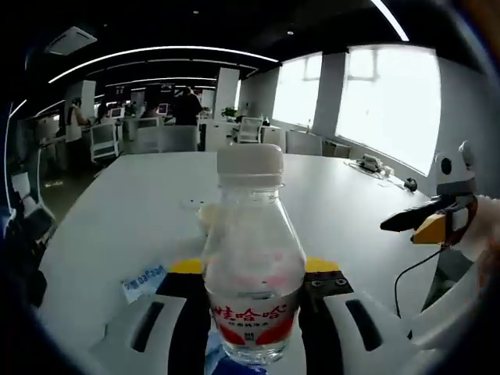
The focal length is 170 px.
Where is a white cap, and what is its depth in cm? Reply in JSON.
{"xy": [252, 166], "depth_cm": 6.7}
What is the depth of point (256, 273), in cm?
6.3
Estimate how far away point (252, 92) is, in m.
5.263
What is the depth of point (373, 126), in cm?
187.5
